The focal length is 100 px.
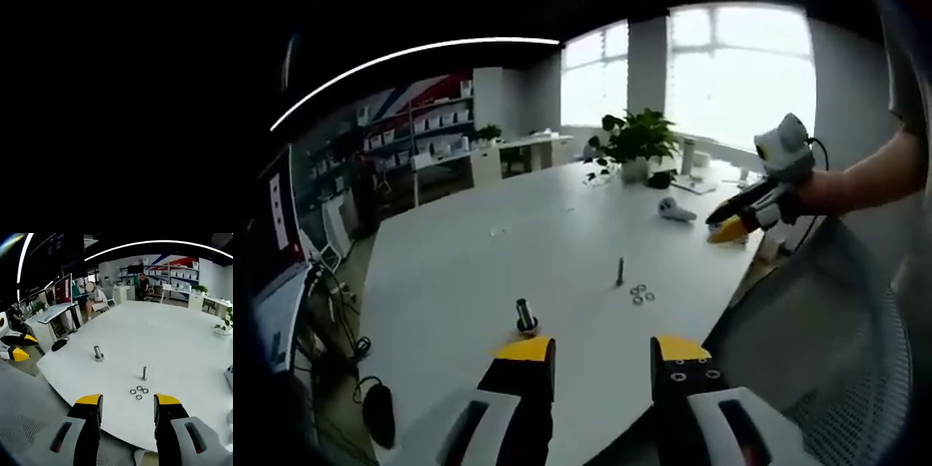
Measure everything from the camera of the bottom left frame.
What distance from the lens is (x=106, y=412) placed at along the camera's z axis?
24.4cm

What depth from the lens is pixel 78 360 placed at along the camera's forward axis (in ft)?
1.42

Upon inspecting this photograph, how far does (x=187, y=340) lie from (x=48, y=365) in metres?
0.72

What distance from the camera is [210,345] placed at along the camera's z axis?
36.9 cm

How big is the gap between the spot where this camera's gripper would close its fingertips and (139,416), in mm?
157

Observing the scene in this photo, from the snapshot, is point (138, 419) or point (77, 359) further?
point (77, 359)

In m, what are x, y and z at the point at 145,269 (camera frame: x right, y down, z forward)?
(1.468, -4.313, 4.094)

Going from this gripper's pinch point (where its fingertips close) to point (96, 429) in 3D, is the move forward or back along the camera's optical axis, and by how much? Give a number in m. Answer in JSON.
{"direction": "back", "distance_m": 0.062}

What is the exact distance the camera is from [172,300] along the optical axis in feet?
13.27

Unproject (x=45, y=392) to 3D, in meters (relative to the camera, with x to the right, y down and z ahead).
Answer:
(-0.291, 0.169, 0.313)

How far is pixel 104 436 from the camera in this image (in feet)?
0.64

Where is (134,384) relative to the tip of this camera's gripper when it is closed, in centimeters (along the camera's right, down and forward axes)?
(3.3, 5.3, 17.8)

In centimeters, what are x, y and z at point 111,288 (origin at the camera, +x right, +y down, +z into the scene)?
(-18.3, -184.0, 272.6)

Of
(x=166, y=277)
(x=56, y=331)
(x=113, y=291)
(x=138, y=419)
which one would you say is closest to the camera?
(x=138, y=419)

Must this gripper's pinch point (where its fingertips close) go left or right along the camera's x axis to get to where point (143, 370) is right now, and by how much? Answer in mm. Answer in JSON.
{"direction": "right", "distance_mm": 57}

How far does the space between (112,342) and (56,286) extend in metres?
0.79

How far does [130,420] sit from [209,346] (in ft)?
1.66

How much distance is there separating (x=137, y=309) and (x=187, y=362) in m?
0.68

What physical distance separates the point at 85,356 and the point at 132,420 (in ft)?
1.08

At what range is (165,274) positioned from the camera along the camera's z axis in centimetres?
366.9

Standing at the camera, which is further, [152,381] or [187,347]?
[187,347]

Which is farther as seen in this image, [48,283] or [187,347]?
[48,283]

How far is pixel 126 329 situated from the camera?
0.59 meters

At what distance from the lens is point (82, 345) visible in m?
0.52

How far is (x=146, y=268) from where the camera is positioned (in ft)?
13.20

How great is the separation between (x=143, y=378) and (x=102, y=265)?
686.1 cm

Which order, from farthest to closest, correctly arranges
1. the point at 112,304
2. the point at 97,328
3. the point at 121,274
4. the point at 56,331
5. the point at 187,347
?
the point at 121,274
the point at 112,304
the point at 56,331
the point at 97,328
the point at 187,347
